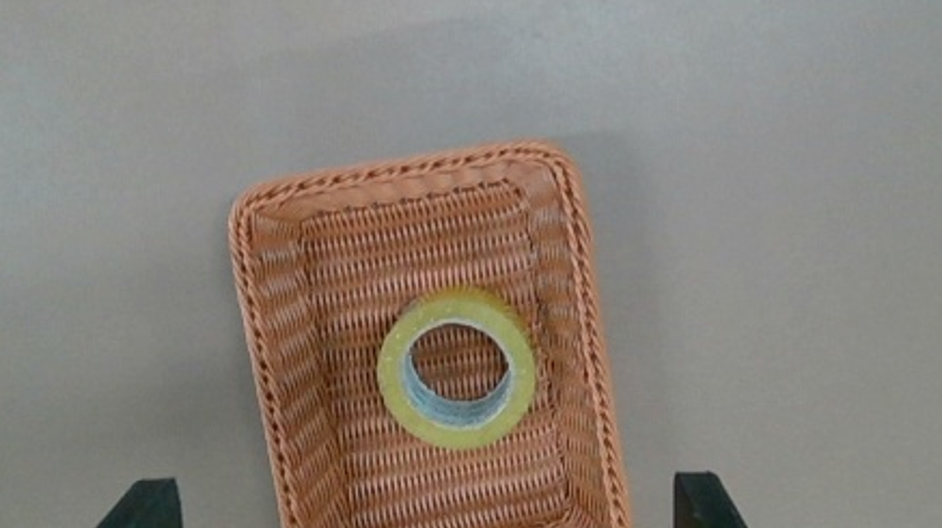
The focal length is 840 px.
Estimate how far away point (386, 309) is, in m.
0.634
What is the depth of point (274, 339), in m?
0.591
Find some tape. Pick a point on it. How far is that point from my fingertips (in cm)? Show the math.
Where the fingertips would meet: pixel (428, 490), depth ≈ 16.4 cm
Tape: pixel (442, 421), depth ≈ 60.3 cm
Forward = object depth - fingertip depth = 60.3 - 16.4 = 43.9 cm
Right of the fingertips ≈ -1.9 cm
Down from the fingertips ≈ 11.0 cm
Distance = √(forward² + right² + down²) = √(43.9² + (-1.9)² + 11.0²) = 45.3 cm
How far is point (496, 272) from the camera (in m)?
0.632
